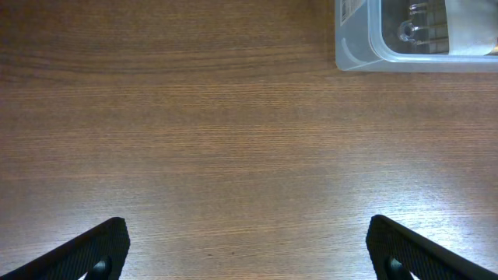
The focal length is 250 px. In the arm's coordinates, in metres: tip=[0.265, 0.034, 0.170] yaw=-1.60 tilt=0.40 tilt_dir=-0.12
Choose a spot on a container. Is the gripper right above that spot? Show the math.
Container: at (372, 50)
Where the gripper would land: (242, 162)
Offset right in the picture ≈ 0.095 m
Offset up in the picture ≈ 0.097 m
Picture right, in the arm's axes = (cos(yaw), sin(yaw)) = (cos(-1.60), sin(-1.60)) = (-0.029, -1.000)
Picture up, in the arm's axes = (-sin(yaw), cos(yaw)) = (1.000, -0.029)
Move = offset right × picture right + offset up × picture up = 0.095 × (-0.029, -1.000) + 0.097 × (1.000, -0.029) = (0.094, -0.098) m
Target = tip + move = (0.265, 0.034) + (0.094, -0.098) = (0.359, -0.064) m
Length of the move = √(0.094² + (-0.098)²) = 0.136 m
Lined up (within 0.02 m)? 0.136 ≥ 0.02, so no
